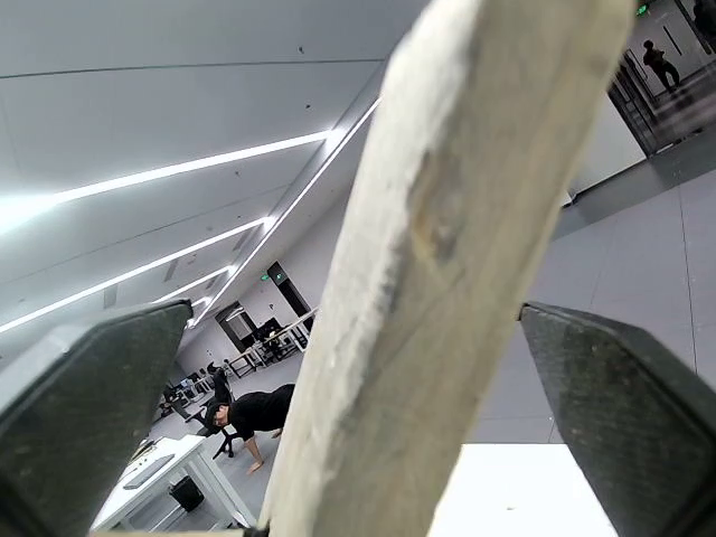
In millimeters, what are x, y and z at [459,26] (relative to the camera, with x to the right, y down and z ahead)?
(19, -48, 63)

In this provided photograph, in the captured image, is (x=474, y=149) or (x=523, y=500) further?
(x=523, y=500)

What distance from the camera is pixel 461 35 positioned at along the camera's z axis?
6.2cm

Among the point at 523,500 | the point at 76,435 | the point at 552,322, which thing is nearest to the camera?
the point at 76,435

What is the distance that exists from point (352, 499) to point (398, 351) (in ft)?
0.116

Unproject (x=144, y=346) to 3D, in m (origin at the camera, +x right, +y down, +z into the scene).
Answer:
(-0.046, 0.013, 0.075)

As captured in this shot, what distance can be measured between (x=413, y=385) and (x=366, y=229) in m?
0.036

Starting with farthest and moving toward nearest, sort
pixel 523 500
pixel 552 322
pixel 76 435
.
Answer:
pixel 523 500, pixel 552 322, pixel 76 435

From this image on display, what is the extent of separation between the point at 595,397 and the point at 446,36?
0.075 metres

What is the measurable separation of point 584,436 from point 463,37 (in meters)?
0.081

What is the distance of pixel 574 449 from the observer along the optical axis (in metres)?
0.072

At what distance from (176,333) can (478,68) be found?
0.089 m

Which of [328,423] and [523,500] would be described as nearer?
[328,423]

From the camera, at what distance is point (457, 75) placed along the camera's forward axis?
6.2 cm

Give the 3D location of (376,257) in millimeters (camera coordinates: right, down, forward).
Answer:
(4, -6, 70)

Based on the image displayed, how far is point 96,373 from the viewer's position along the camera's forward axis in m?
0.061

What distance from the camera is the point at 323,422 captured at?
2.86 inches

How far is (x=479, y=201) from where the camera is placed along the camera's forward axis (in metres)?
0.070

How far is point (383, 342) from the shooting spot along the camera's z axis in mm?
68

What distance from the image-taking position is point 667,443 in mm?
51

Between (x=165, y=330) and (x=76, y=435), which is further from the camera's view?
(x=165, y=330)

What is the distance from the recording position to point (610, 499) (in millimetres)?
62
